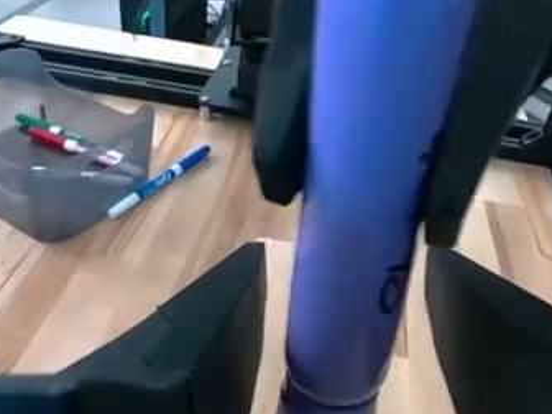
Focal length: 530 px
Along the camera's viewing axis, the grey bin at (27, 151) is 54.6 cm out.
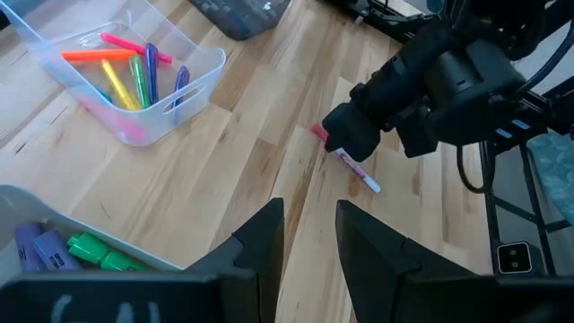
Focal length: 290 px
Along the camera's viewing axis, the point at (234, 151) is 37.0 cm out.
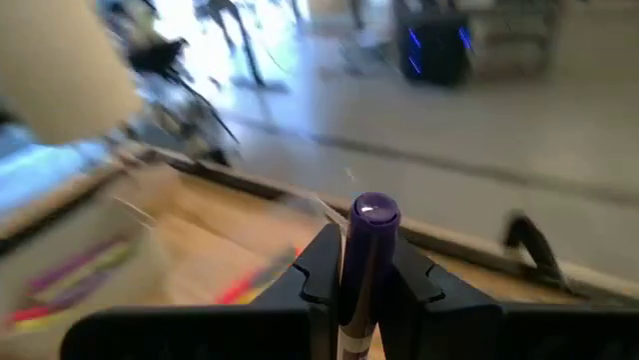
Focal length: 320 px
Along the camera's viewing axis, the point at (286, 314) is 3.5 cm out.
